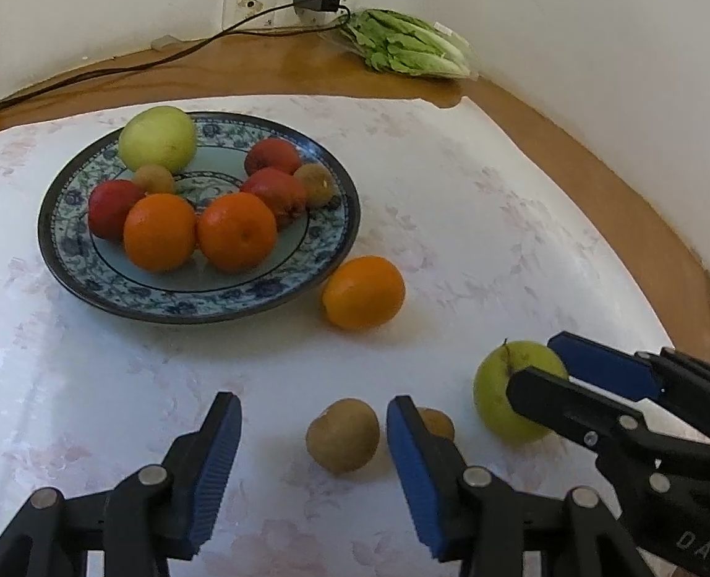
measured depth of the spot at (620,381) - 134mm.
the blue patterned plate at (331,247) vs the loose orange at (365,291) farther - The blue patterned plate.
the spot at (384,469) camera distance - 137mm.
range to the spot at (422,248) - 226mm.
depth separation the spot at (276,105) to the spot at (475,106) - 98mm.
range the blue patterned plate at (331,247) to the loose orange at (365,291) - 38mm.
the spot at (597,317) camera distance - 237mm.
